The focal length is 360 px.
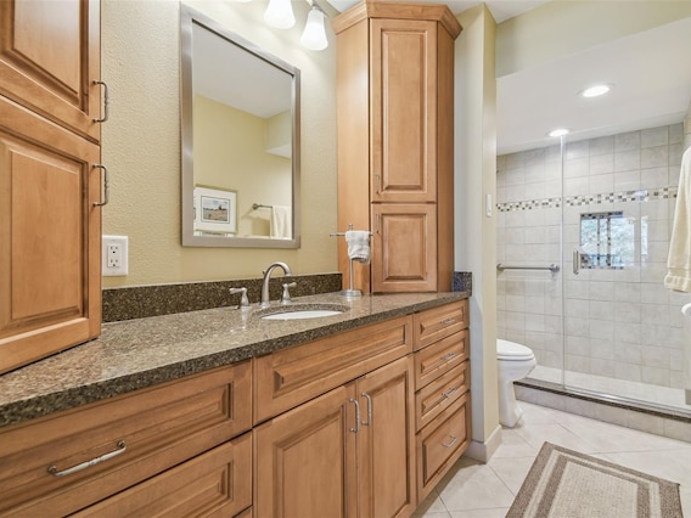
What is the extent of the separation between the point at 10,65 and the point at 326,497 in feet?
4.06

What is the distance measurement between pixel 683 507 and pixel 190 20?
2.86 meters

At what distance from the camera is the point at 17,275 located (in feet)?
2.15

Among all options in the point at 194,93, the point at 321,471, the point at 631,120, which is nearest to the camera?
the point at 321,471

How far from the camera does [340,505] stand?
1097mm

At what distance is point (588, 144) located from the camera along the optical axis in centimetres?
307

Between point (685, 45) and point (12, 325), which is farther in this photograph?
point (685, 45)

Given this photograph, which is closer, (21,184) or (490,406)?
(21,184)

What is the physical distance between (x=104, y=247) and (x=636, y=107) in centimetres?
316

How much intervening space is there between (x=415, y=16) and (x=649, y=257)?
98.9 inches

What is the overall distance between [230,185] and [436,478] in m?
1.56

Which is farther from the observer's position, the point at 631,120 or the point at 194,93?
the point at 631,120

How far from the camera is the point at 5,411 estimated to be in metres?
0.48

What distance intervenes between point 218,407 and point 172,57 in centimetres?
124

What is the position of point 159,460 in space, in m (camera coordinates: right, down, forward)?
(-0.34, 0.37, 0.67)

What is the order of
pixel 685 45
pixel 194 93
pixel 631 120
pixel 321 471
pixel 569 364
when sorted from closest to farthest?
pixel 321 471 < pixel 194 93 < pixel 685 45 < pixel 631 120 < pixel 569 364

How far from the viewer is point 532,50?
199 centimetres

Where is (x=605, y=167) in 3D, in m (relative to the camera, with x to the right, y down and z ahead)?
(2.11, -0.75, 3.00)

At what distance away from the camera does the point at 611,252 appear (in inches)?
118

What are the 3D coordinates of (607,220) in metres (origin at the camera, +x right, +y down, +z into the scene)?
(2.12, -0.31, 2.99)

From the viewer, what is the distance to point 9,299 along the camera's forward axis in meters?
0.64

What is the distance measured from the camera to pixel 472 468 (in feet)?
6.28

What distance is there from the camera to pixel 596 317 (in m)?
3.08
